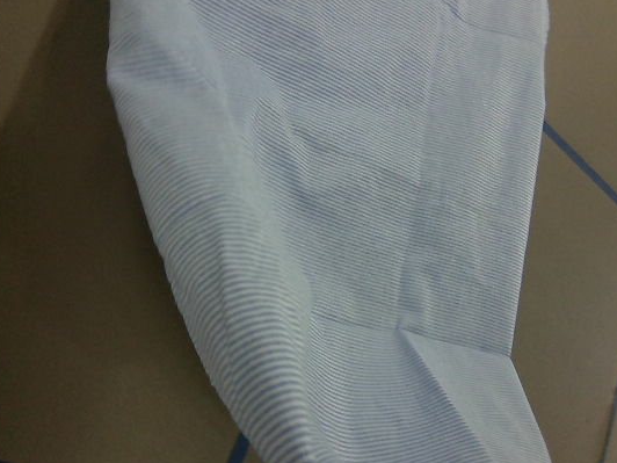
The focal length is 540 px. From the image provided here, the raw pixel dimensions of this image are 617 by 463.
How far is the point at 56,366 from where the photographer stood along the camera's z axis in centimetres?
26.3

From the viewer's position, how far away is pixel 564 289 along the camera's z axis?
0.481m

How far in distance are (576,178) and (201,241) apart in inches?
16.10

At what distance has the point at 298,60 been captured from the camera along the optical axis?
0.330 metres

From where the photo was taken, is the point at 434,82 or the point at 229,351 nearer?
the point at 229,351

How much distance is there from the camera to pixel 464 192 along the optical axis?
401mm

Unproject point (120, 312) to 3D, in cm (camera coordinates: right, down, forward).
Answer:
(-9.8, 4.2, 27.9)

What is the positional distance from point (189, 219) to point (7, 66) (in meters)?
0.131

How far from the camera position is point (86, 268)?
10.70 inches

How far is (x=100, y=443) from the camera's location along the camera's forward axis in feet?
0.892

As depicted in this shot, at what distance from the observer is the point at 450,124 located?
0.398m

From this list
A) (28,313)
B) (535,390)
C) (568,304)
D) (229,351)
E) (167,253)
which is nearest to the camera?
(229,351)

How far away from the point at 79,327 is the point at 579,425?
1.450 ft

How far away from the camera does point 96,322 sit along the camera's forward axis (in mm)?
274

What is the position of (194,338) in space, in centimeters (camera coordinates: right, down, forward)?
(-4.4, 4.1, 20.6)

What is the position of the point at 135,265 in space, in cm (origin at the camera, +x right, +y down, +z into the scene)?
(-9.2, 1.8, 28.4)

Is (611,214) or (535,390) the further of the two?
(611,214)

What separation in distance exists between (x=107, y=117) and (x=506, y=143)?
11.78 inches

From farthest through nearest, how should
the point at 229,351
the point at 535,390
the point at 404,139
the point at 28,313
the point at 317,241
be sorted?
the point at 535,390, the point at 404,139, the point at 317,241, the point at 28,313, the point at 229,351

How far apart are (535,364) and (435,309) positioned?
13.7 centimetres

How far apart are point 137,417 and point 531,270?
33.0 cm

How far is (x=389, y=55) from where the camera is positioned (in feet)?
1.212

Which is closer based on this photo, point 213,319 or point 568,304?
point 213,319
